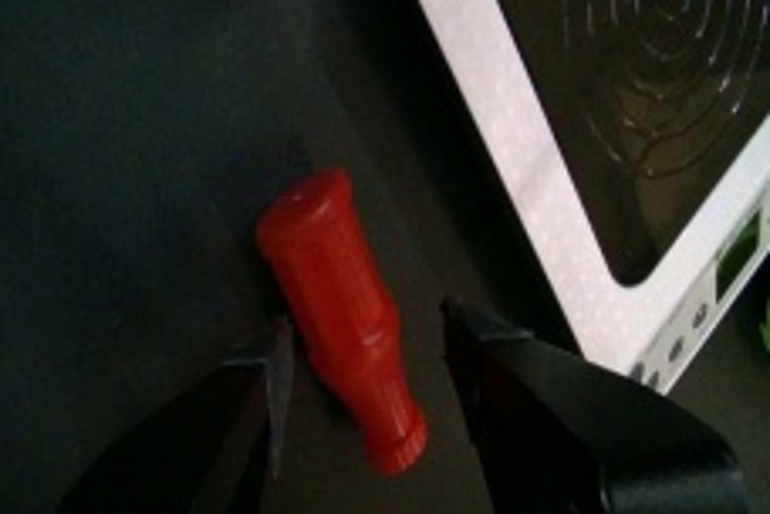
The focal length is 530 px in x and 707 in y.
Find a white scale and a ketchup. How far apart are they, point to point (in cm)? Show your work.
White scale: at (619, 55), depth ≈ 15.6 cm
Ketchup: at (349, 319), depth ≈ 14.2 cm
Gap across the image ≈ 9.8 cm
Depth gap = 15.6 − 14.2 = 1.4 cm
Distance = √(gap across the image² + depth gap²) = √(9.8² + 1.4²) = 9.9 cm
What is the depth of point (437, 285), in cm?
17.2
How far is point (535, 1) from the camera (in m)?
0.143
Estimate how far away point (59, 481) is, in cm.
14.5
